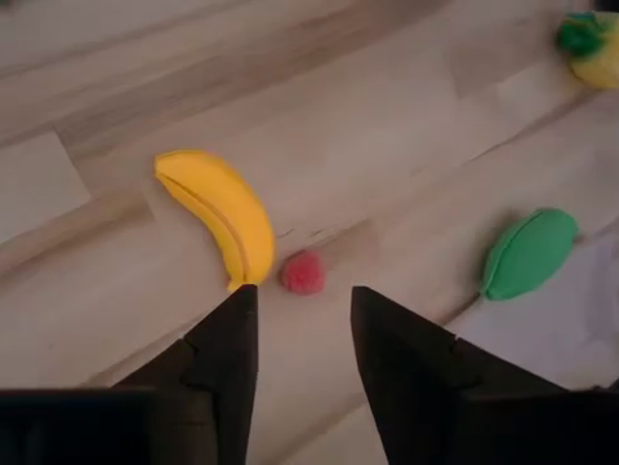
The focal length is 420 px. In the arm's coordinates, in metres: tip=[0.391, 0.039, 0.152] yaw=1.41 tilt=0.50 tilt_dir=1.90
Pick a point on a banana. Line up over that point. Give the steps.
Banana: pixel (203, 182)
Where the gripper would land: (170, 240)
Gap right in the image ≈ 0.012 m
Gap up in the image ≈ 0.033 m
Image right, in the arm's axes = (cos(yaw), sin(yaw)) = (cos(1.41), sin(1.41)) = (0.160, 0.987)
Image up, in the arm's axes = (-sin(yaw), cos(yaw)) = (-0.987, 0.160)
Move = gap right × image right + gap up × image up = 0.012 × (0.160, 0.987) + 0.033 × (-0.987, 0.160) = (-0.031, 0.017) m
Target = tip + move = (0.391, 0.039) + (-0.031, 0.017) = (0.360, 0.056) m
Length of the move = √((-0.031)² + 0.017²) = 0.035 m
Lined up before the move (within 0.02 m)? 0.035 ≥ 0.02, so no
